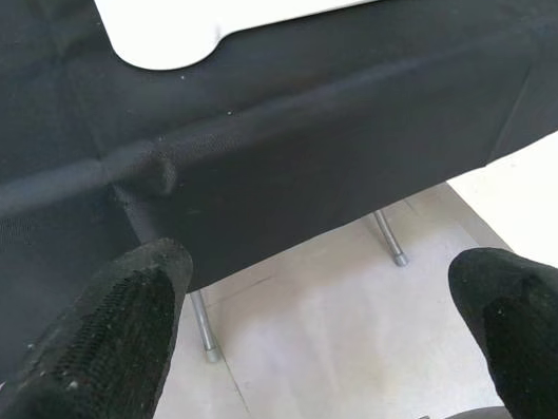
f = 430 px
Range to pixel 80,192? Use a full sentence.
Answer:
The distance from the camera to pixel 80,192 is 0.199 metres.
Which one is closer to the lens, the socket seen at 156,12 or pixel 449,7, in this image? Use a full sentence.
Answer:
In the comparison between the socket seen at 156,12 and pixel 449,7, the closer to the camera is the socket seen at 156,12.
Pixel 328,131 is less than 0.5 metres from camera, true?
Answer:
Yes
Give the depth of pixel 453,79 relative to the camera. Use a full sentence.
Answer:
Along the camera's viewing axis, pixel 453,79 is 0.253 metres out.
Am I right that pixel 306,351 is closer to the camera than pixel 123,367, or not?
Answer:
No
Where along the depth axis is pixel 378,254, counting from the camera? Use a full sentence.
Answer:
The range from the camera to pixel 378,254 is 0.951 metres.
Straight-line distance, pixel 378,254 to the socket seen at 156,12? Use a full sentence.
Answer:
Taking depth into account, pixel 378,254 and the socket seen at 156,12 are 0.823 metres apart.
